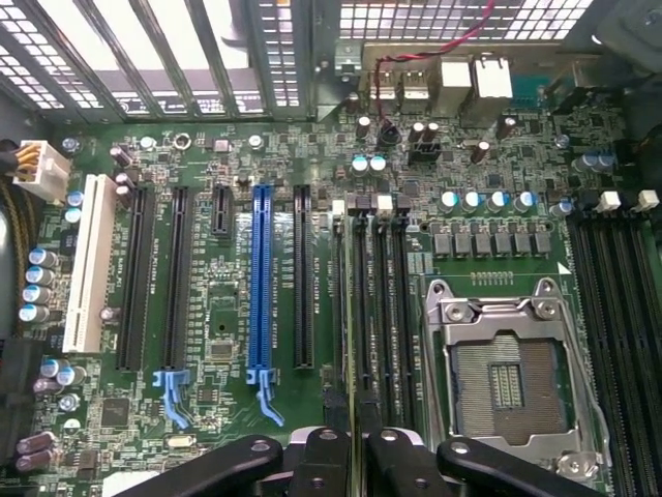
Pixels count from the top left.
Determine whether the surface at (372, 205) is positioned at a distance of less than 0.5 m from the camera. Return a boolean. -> true
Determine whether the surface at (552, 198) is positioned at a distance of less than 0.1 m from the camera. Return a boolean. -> false
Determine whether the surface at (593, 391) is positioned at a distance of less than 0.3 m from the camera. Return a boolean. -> true
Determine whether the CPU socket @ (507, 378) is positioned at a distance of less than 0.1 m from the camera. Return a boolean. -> false
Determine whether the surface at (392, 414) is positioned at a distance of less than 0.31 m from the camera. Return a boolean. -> true
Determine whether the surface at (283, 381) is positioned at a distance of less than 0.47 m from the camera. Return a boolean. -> true
